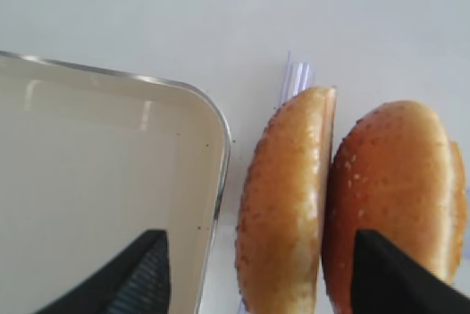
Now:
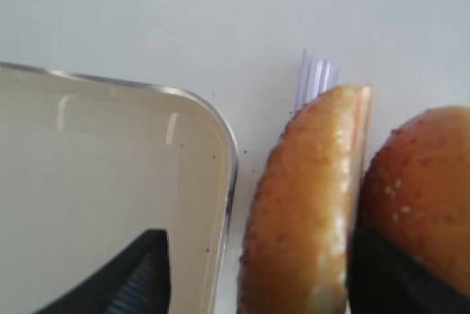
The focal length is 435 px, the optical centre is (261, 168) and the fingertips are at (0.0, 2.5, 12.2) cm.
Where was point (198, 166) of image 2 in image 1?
[194, 152]
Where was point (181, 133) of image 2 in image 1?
[178, 123]
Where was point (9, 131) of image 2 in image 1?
[10, 116]
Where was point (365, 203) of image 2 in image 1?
[332, 178]
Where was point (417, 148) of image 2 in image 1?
[370, 131]
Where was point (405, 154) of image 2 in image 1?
[361, 136]
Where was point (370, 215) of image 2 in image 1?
[333, 184]
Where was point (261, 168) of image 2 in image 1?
[249, 156]
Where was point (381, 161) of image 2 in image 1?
[345, 144]
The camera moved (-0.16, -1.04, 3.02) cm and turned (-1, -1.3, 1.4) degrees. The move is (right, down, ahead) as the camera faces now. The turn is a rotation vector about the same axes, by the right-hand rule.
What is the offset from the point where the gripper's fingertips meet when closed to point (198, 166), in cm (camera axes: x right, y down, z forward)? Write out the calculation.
Same point in image 1: (194, 152)
Lens distortion: small
With the camera's turn undone = (194, 152) rotated by (1, 1.3, -1.4) degrees = (204, 146)
Shift in y = 146 - 166 = -20 px
Pixels from centre = 146 - 168 = -22 px
Depth = (focal length * move down - pixels from centre * move ahead) / shift = (435 * (-1.04) - (-22) * 3.02) / (-20) = (-452.4 - (-66.44)) / (-20) = -385.96 / (-20) = 19.3 cm
Right of the camera = (x - centre x) * depth / focal length = (198 - 261) * 19.3 / 435 = -2.8 cm
Down from the camera = (y - centre y) * depth / focal length = (166 - 168) * 19.3 / 435 = -0.1 cm
From the fingertips = (right, down, depth) - fingertips = (-2.8, -0.1, 19.3) - (0.0, 2.5, 12.2) = (-2.8, -2.6, 7.1) cm
Between the fingers? no
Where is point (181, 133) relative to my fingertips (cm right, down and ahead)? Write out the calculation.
Same point in image 1: (178, 123)
Lens distortion: small
With the camera's turn undone = (178, 123) rotated by (1, 1.3, -1.4) degrees = (187, 117)
Shift in y = 117 - 133 = -16 px
Pixels from centre = 117 - 168 = -51 px
Depth = (focal length * move down - pixels from centre * move ahead) / shift = (435 * (-1.04) - (-51) * 3.02) / (-16) = (-452.4 - (-154.02)) / (-16) = -298.38 / (-16) = 18.6 cm
Right of the camera = (x - centre x) * depth / focal length = (181 - 261) * 18.6 / 435 = -3.4 cm
Down from the camera = (y - centre y) * depth / focal length = (133 - 168) * 18.6 / 435 = -1.5 cm
From the fingertips = (right, down, depth) - fingertips = (-3.4, -1.5, 18.6) - (0.0, 2.5, 12.2) = (-3.4, -4.0, 6.4) cm
Between the fingers? no
